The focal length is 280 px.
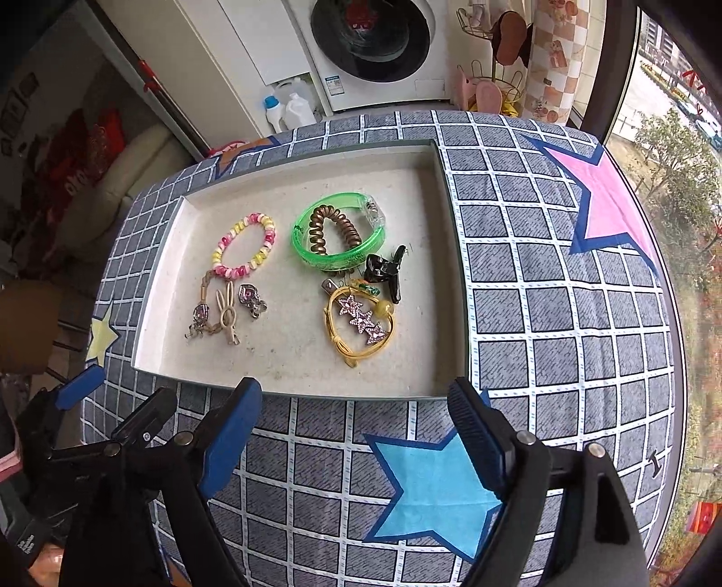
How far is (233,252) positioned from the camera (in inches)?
10.00

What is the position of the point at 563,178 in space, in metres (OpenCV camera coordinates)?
(0.216, -0.134, 0.200)

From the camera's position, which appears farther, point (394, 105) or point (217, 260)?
point (394, 105)

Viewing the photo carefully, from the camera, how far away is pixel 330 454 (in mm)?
178

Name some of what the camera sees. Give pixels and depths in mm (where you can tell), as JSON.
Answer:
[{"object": "green bangle", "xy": [339, 239]}, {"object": "shallow tray", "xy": [456, 280], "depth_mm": 180}, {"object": "pink-yellow coil bracelet", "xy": [244, 246]}, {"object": "star clip", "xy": [361, 323], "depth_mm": 192}, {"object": "beige rabbit clip", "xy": [228, 316], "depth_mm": 225}]

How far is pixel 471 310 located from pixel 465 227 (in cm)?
7.3

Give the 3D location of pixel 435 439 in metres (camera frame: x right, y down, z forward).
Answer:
(0.055, 0.088, 0.166)

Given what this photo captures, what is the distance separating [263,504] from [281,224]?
249 millimetres

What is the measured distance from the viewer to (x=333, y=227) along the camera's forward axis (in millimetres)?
233

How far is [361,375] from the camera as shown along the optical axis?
0.189m

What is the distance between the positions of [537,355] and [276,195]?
0.919 feet

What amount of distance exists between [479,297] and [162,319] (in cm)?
30.5

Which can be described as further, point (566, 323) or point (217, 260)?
point (217, 260)

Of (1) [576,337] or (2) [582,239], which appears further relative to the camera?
(2) [582,239]

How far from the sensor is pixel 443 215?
20.8 centimetres

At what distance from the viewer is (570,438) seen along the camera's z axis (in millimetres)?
137

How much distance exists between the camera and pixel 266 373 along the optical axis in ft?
0.675

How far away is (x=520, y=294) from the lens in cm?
18.2
